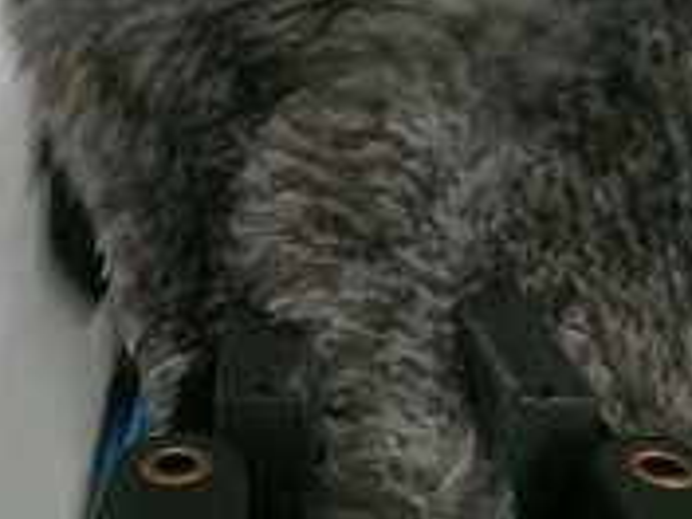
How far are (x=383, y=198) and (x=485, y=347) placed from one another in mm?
19

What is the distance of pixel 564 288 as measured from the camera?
0.093 metres

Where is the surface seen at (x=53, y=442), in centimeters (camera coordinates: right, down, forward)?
(-5.1, 3.2, 14.5)

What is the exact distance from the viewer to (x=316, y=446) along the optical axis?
0.082m

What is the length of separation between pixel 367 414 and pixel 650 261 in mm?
34

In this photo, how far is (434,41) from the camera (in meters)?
0.089

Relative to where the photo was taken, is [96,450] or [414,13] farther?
[96,450]

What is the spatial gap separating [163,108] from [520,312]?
44mm

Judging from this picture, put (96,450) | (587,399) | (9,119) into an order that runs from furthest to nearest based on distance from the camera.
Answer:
(9,119) > (96,450) > (587,399)

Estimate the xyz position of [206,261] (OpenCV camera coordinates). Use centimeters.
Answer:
(-1.6, 0.0, 9.4)

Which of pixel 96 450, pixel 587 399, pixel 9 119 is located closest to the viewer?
pixel 587 399

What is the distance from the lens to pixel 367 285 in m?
0.089

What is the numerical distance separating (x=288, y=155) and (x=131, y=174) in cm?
1.8

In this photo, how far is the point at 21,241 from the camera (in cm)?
15.9

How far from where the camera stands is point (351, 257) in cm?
9.0

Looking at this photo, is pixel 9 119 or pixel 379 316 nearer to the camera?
pixel 379 316

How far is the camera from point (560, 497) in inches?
3.03

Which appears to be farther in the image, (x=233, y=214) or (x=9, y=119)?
(x=9, y=119)

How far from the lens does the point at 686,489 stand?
6.9 centimetres

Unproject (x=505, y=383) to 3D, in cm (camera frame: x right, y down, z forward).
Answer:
(1.4, 1.1, 7.8)

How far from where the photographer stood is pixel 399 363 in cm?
8.7

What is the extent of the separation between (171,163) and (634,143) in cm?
4.9

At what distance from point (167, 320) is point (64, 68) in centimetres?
3.1
